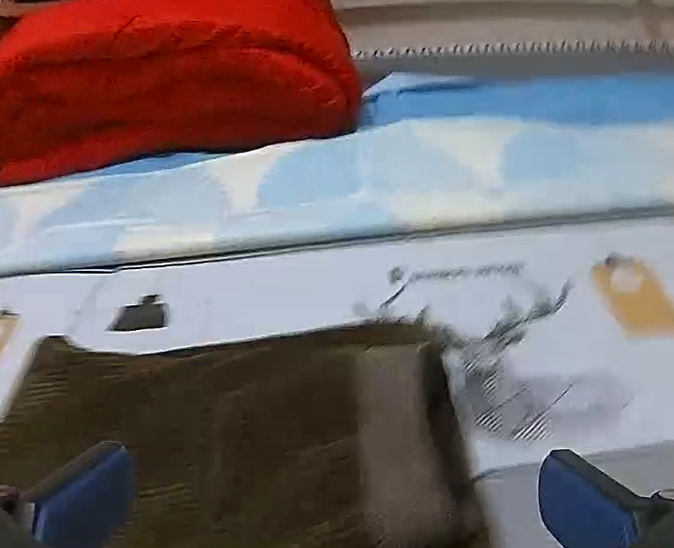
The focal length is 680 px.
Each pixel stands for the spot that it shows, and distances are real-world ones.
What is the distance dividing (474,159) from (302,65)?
0.265m

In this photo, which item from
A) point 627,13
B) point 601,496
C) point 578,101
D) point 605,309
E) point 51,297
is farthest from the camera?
point 627,13

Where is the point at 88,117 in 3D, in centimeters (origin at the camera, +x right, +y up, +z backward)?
(-36.1, 22.9, -92.7)

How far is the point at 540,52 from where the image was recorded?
1.298 meters

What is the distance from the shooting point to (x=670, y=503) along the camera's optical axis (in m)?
0.085

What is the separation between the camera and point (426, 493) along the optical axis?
31.1 centimetres

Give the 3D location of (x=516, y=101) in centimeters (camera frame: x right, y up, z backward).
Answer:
(28.6, 27.7, -103.7)

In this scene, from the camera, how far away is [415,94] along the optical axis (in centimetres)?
107.1

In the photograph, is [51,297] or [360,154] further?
[360,154]

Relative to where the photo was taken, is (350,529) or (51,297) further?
(51,297)

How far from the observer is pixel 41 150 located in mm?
958

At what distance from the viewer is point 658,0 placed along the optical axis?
1273 mm

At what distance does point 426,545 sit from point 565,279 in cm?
36.4

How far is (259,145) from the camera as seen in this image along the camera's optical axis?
952 mm

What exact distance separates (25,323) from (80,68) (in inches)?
16.41

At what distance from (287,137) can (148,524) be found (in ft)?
2.263

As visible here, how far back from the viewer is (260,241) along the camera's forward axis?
2.353 feet

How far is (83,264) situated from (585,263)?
530 mm

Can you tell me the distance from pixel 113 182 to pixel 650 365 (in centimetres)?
72.7

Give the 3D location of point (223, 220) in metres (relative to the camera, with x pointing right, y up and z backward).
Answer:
(-0.129, 0.061, -0.768)

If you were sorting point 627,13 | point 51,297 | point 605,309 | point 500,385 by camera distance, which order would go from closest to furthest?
1. point 500,385
2. point 605,309
3. point 51,297
4. point 627,13

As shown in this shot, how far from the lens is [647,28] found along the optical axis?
131.1cm

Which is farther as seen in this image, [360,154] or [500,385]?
[360,154]
